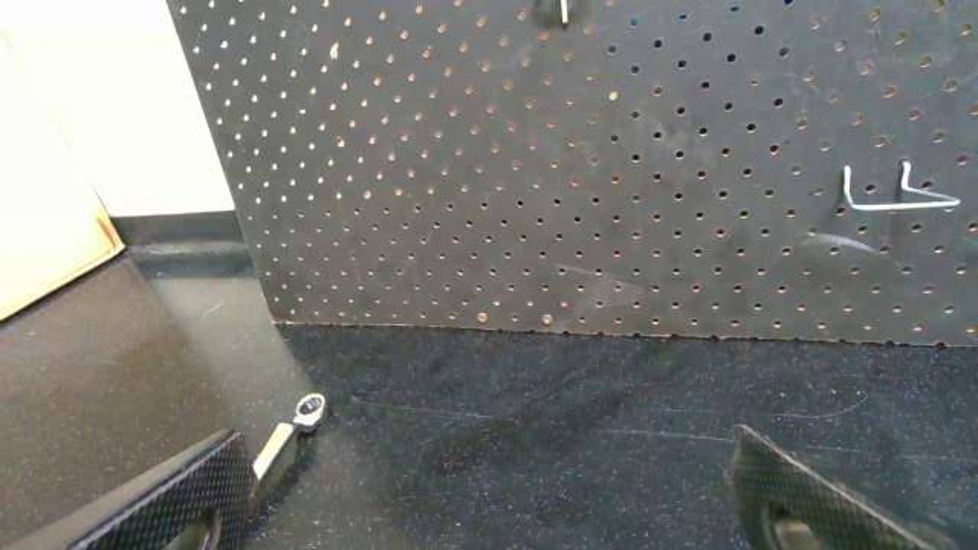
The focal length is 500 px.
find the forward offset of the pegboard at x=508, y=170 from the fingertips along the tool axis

265 millimetres

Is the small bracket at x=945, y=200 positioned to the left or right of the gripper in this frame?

right

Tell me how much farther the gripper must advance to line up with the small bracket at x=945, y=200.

206 millimetres

